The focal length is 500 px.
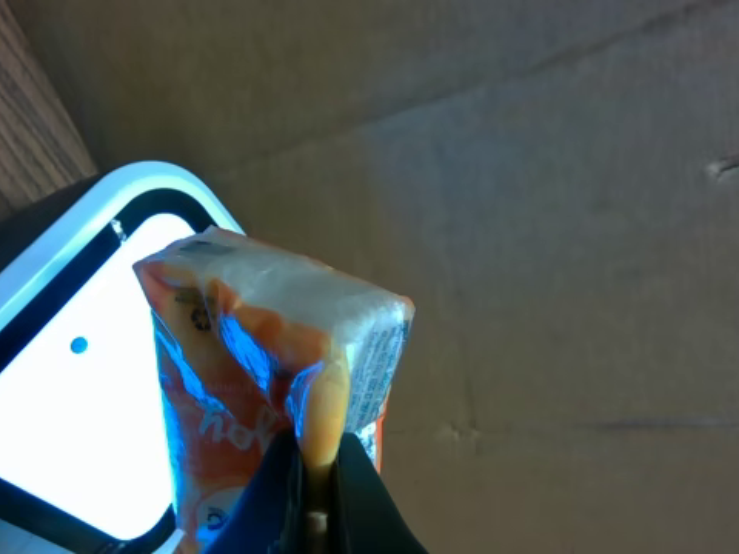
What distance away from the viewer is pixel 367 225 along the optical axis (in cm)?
19.3

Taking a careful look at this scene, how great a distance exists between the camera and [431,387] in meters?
0.222

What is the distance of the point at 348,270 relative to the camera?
0.673 feet

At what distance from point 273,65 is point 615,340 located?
0.157 metres

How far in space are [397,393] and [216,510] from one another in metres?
0.132

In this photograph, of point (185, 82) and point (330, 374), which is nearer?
point (330, 374)

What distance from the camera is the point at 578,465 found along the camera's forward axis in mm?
219

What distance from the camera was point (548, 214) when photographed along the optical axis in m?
0.173

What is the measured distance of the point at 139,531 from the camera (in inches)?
4.82

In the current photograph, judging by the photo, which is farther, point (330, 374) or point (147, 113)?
point (147, 113)

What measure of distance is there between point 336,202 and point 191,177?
0.070 m

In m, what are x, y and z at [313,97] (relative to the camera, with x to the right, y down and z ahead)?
(-0.020, -0.064, 0.176)

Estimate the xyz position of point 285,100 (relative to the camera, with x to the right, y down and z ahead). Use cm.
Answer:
(-3.1, -6.4, 17.9)

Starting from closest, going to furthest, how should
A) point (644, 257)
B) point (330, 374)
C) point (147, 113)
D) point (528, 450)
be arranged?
point (330, 374), point (644, 257), point (147, 113), point (528, 450)

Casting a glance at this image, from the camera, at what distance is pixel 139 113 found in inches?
7.79

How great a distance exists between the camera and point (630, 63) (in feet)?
0.480

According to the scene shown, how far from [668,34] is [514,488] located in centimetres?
18.9
